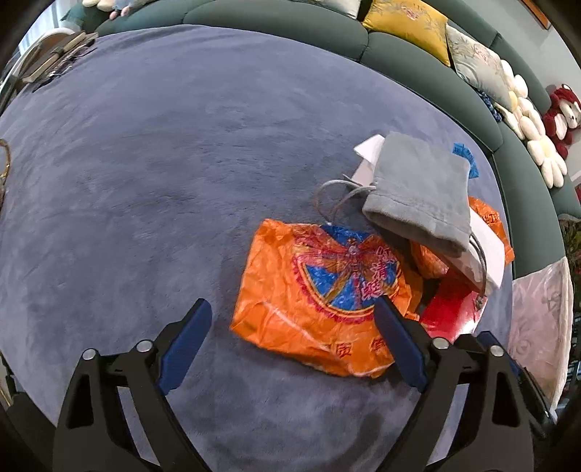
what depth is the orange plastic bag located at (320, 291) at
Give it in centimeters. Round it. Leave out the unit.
12
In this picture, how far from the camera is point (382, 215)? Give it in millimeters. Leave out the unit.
115
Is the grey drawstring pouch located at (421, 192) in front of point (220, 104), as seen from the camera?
yes
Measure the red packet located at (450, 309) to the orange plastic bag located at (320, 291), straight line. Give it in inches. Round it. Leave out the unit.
4
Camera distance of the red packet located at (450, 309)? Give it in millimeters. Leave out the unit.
130
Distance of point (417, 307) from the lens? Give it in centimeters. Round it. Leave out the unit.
15
